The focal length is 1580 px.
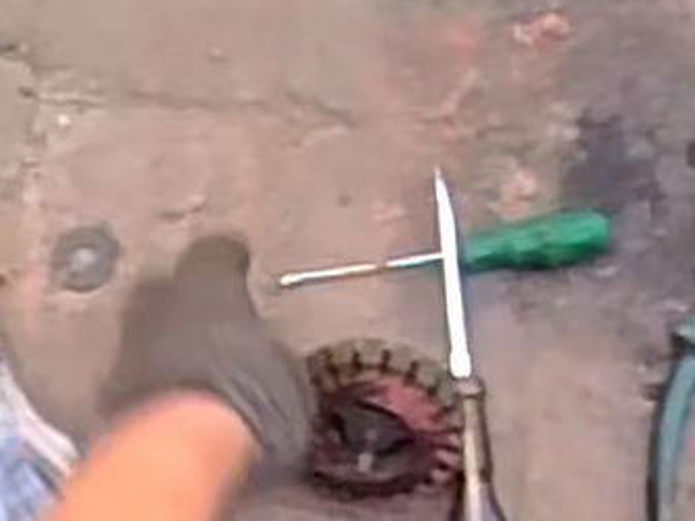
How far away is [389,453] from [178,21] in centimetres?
23.2

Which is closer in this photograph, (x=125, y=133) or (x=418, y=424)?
(x=418, y=424)

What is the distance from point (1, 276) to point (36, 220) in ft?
0.099

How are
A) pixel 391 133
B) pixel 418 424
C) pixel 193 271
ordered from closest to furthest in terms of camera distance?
pixel 193 271 < pixel 418 424 < pixel 391 133

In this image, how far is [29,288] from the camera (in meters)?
0.740

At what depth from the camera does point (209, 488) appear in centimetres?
46.4

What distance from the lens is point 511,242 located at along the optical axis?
0.702m

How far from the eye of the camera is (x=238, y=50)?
0.745 metres

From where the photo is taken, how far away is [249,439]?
1.624 ft

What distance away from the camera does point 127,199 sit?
0.743m

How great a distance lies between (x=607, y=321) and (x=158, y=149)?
223 millimetres

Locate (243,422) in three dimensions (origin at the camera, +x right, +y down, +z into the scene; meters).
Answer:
(-0.032, 0.051, 0.496)

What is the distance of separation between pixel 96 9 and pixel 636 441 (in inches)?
12.77

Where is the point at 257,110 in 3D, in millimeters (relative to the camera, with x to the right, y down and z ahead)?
(-42, -70, 740)

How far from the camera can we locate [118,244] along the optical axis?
2.426 feet

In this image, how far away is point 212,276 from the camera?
23.15 inches

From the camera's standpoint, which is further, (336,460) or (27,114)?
(27,114)

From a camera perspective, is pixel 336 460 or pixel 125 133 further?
pixel 125 133

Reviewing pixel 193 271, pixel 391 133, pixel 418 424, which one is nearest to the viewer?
pixel 193 271

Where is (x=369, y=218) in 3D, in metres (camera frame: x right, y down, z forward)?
(0.010, -0.019, 0.723)

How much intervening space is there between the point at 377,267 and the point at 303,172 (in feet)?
0.188

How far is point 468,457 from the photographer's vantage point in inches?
27.25

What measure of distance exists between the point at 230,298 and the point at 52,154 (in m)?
0.213
